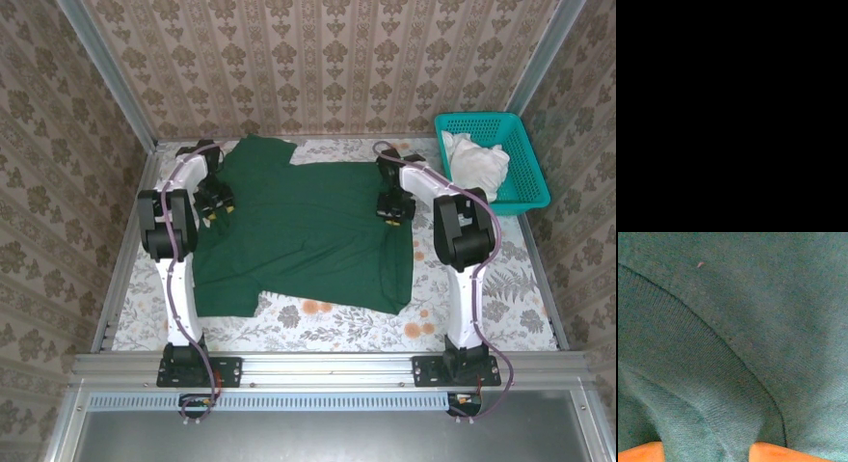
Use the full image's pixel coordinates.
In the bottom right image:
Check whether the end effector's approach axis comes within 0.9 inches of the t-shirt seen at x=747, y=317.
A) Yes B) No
B) No
